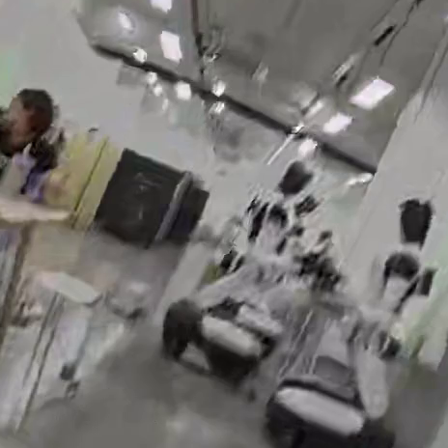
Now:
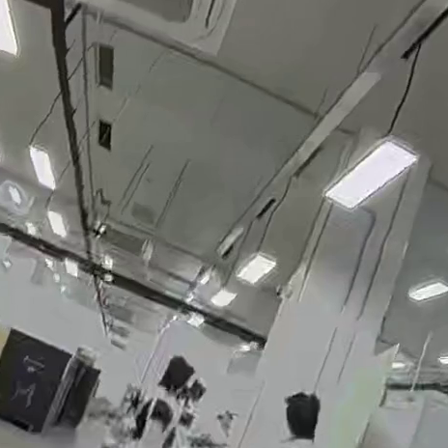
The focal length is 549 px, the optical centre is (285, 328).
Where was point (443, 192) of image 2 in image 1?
out of view
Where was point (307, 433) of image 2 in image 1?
[418, 239]
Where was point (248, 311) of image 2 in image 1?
[360, 139]
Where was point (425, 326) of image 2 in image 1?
out of view
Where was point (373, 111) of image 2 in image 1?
out of view
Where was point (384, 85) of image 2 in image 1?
out of view
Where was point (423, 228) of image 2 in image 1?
out of view
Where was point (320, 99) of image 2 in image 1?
out of view
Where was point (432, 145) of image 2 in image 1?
out of view
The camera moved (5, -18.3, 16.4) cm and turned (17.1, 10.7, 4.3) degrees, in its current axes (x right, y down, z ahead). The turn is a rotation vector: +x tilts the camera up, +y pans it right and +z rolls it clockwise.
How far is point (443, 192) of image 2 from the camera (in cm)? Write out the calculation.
Match in image 1: out of view, so can't triangulate
Depth ≈ 680.7 cm
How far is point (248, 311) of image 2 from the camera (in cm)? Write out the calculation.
Match in image 1: (360, 139)
Lens distortion: too large to triangulate
Depth ≈ 900.9 cm
